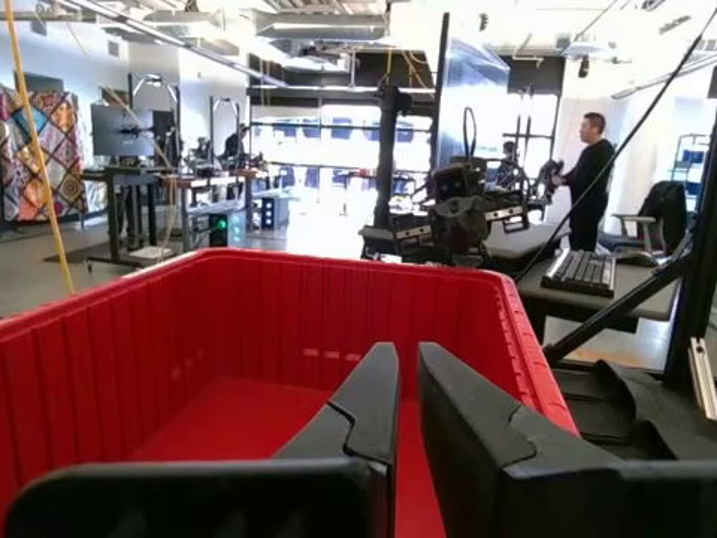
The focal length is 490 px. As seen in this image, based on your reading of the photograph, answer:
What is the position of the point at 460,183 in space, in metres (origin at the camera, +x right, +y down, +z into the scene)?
(0.146, -0.123, 0.693)

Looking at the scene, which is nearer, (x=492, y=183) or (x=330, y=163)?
(x=492, y=183)

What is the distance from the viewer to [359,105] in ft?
17.469

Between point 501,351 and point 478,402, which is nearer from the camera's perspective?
point 478,402

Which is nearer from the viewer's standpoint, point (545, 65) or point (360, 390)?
point (360, 390)

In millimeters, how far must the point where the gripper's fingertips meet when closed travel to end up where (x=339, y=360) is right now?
577

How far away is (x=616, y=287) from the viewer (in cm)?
110.6

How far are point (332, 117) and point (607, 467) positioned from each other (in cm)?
560.1

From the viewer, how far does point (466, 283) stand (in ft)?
2.067

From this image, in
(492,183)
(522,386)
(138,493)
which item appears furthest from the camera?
(492,183)

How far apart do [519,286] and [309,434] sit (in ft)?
3.698

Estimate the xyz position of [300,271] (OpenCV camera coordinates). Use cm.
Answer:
(-7.8, 0.3, 65.9)

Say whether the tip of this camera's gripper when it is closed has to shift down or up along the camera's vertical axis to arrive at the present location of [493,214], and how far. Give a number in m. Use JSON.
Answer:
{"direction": "up", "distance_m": 0.096}

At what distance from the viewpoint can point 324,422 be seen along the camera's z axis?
0.224 ft

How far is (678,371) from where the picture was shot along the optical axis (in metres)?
0.748

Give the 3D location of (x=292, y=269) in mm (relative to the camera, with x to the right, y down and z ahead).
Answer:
(-90, 1, 660)

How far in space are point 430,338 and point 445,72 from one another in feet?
2.613

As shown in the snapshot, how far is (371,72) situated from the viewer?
214.04 inches

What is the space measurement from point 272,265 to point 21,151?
5.497 m

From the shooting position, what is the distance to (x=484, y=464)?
0.063 metres

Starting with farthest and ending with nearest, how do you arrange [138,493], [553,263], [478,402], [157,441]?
1. [553,263]
2. [157,441]
3. [478,402]
4. [138,493]

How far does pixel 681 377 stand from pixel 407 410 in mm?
444

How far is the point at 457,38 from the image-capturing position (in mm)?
1214

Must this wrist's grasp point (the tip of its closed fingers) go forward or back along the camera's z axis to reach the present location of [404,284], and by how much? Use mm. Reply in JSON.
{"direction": "forward", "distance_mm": 534}

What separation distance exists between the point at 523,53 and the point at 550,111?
708 millimetres

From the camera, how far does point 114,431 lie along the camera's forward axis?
1.591ft

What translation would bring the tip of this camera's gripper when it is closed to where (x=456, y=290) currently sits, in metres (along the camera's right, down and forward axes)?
(0.118, 0.008, 0.525)
